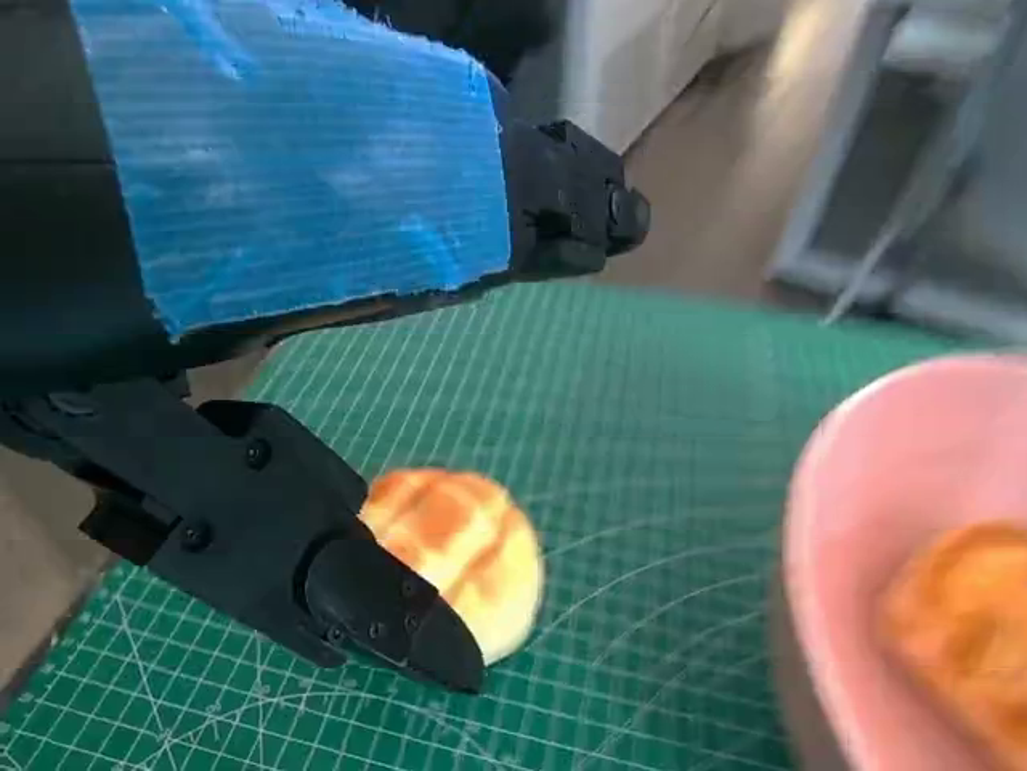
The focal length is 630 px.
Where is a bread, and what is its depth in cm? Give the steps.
Pixel: (454, 526)
Opposite edges: (401, 469), (534, 620)
Span in the image = sqrt((534 - 401)**2 + (620 - 469)**2) = 201 px
True span ~ 7.2 cm
Distance from the camera = focal length * true span / span in the image = 630 * 7.2 / 201 = 22.6 cm
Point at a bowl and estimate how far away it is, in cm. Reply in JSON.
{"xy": [918, 458], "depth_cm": 22.3}
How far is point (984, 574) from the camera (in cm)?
20.0
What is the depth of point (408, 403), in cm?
32.2
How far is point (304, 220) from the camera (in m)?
0.061
